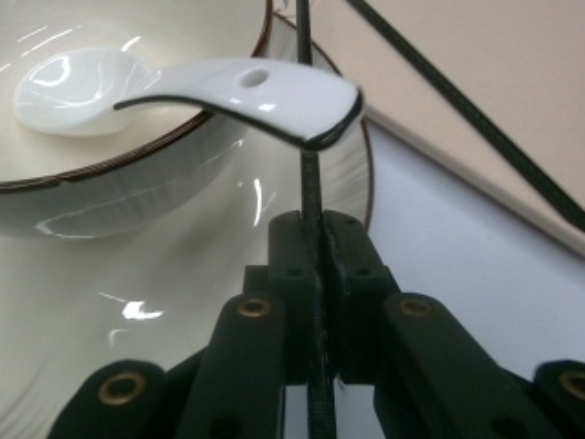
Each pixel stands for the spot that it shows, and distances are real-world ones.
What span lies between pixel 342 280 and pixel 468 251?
0.339ft

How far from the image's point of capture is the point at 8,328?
0.404 ft

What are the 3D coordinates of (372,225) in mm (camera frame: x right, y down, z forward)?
(32, 3, 162)

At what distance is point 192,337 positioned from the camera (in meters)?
0.129

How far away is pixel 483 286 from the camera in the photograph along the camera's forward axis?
0.513 feet

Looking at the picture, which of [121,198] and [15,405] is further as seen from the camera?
[15,405]

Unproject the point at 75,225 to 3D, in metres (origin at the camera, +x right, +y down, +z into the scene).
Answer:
(-0.052, 0.002, 0.092)

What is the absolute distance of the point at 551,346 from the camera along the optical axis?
14.9 cm

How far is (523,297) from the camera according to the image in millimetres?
156

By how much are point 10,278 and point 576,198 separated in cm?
22.8

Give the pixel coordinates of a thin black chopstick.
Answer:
(308, 183)

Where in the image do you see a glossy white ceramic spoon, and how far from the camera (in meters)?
(189, 90), 0.081 meters

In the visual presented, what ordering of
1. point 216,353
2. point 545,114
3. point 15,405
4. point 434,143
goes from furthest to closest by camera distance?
point 545,114
point 434,143
point 15,405
point 216,353

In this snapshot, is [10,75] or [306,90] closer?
[306,90]

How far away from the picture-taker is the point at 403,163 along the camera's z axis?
0.177m

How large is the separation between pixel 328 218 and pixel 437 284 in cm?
6.9

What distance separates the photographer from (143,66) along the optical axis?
137 mm

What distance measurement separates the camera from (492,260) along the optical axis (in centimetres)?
16.1
